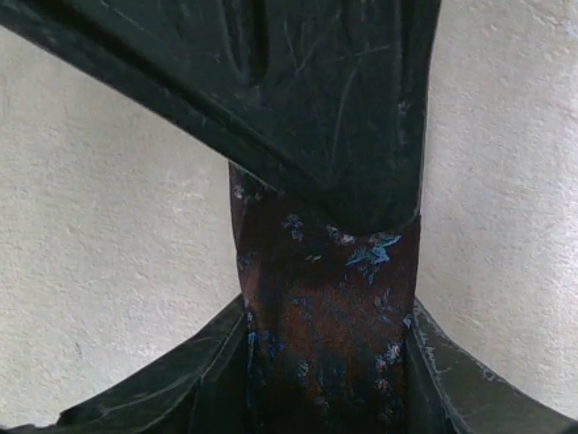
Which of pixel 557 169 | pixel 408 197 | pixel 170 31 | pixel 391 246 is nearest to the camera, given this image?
pixel 170 31

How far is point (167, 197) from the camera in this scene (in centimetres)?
16.9

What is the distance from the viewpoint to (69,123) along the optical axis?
0.574 feet

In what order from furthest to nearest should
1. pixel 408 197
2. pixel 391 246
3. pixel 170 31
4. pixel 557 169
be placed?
pixel 557 169 > pixel 391 246 > pixel 408 197 > pixel 170 31

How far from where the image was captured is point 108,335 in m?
0.169

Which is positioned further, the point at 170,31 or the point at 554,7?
the point at 554,7

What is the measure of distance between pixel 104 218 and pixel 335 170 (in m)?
0.105

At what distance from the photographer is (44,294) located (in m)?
0.173

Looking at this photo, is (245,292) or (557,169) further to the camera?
(557,169)

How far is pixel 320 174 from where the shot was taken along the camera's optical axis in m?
0.085

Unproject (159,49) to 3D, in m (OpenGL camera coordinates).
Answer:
(-0.015, 0.020, -0.070)

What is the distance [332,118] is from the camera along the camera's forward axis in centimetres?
8.0

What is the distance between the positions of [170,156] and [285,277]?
2.70 inches

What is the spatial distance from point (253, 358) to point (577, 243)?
98 mm

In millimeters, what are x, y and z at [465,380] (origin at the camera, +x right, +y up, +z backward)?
(27, -25, -85)

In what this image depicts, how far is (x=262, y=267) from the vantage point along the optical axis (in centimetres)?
11.8

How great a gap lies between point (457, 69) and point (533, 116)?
0.025 m

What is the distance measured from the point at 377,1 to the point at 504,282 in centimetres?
10.3

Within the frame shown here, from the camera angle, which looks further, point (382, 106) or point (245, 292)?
point (245, 292)

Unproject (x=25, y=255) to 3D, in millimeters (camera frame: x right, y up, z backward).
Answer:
(-75, -11, -175)

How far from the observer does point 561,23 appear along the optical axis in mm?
151

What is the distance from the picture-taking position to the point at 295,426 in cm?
11.2

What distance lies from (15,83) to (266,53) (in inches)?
5.20
